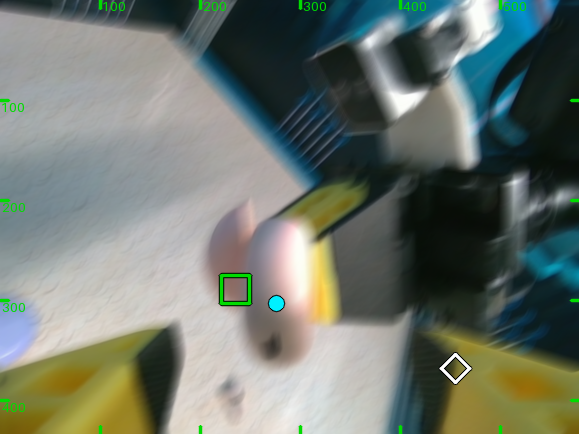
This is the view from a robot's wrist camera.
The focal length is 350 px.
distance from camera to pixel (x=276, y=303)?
3.9 inches
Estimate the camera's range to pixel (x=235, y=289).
4.9 inches
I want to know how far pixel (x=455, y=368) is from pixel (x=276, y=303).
1.9 inches
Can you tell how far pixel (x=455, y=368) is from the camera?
2.7 inches
